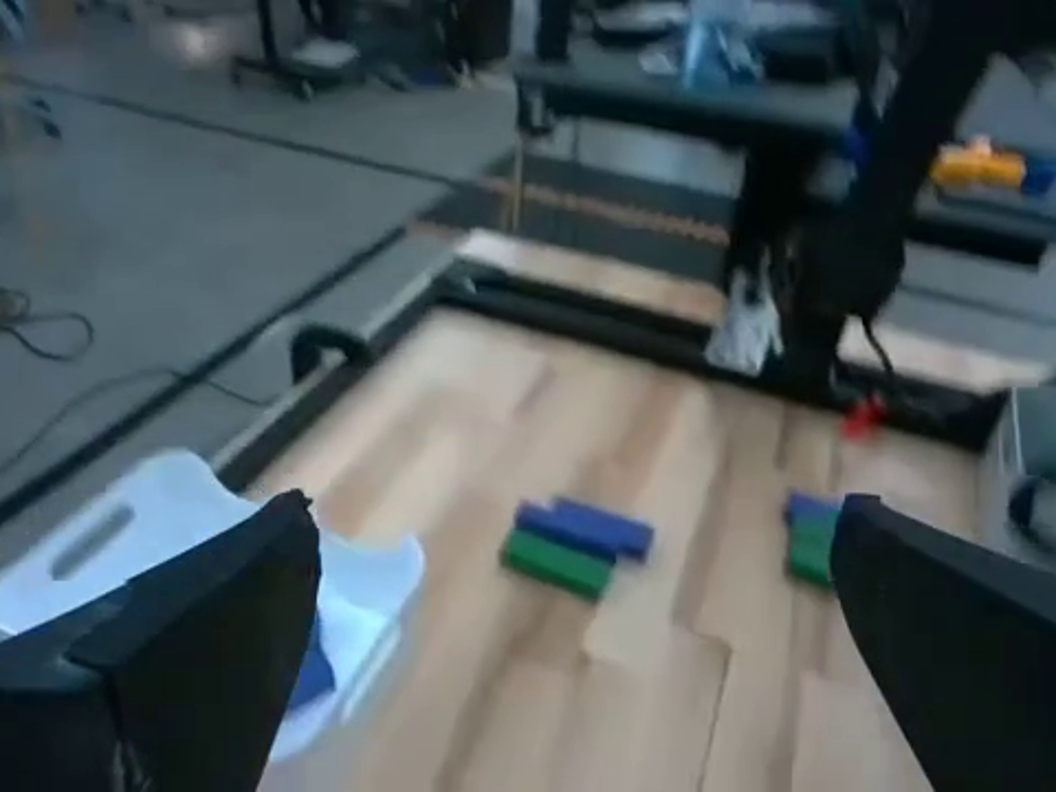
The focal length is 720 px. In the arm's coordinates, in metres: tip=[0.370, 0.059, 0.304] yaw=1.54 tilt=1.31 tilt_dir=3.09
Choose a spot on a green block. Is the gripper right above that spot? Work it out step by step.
Green block: at (542, 559)
Spot straight below the gripper: below the picture
Gap right in the picture ~ 0.027 m
Gap up in the picture ~ 0.252 m
Picture right, in the arm's axes = (cos(yaw), sin(yaw)) = (cos(1.54), sin(1.54)) = (0.031, 1.000)
Picture up, in the arm's axes = (-sin(yaw), cos(yaw)) = (-1.000, 0.031)
Move = gap right * picture right + gap up * picture up = 0.027 * (0.031, 1.000) + 0.252 * (-1.000, 0.031) = (-0.251, 0.035) m
Goal = tip + move = (0.370, 0.059) + (-0.251, 0.035) = (0.119, 0.094) m
Distance to move = sqrt((-0.251)**2 + 0.035**2) = 0.253 m
Lined up (within 0.02 m)? 0.253 >= 0.02, so no
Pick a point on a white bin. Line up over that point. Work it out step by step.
White bin: at (166, 507)
Spot straight below the gripper: below the picture
Gap right in the picture ~ -0.214 m
Gap up in the picture ~ 0.250 m
Picture right, in the arm's axes = (cos(yaw), sin(yaw)) = (cos(1.54), sin(1.54)) = (0.031, 1.000)
Picture up, in the arm's axes = (-sin(yaw), cos(yaw)) = (-1.000, 0.031)
Move = gap right * picture right + gap up * picture up = -0.214 * (0.031, 1.000) + 0.250 * (-1.000, 0.031) = (-0.257, -0.206) m
Goal = tip + move = (0.370, 0.059) + (-0.257, -0.206) = (0.113, -0.147) m
Distance to move = sqrt((-0.257)**2 + (-0.206)**2) = 0.329 m
Already lined up (within 0.02 m)? 0.329 >= 0.02, so no
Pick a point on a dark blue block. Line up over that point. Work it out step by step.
Dark blue block: at (630, 531)
Spot straight below the gripper: below the picture
Gap right in the picture ~ 0.088 m
Gap up in the picture ~ 0.278 m
Picture right, in the arm's axes = (cos(yaw), sin(yaw)) = (cos(1.54), sin(1.54)) = (0.031, 1.000)
Picture up, in the arm's axes = (-sin(yaw), cos(yaw)) = (-1.000, 0.031)
Move = gap right * picture right + gap up * picture up = 0.088 * (0.031, 1.000) + 0.278 * (-1.000, 0.031) = (-0.275, 0.097) m
Goal = tip + move = (0.370, 0.059) + (-0.275, 0.097) = (0.095, 0.156) m
Distance to move = sqrt((-0.275)**2 + 0.097**2) = 0.292 m
Already lined up (within 0.02 m)? 0.292 >= 0.02, so no
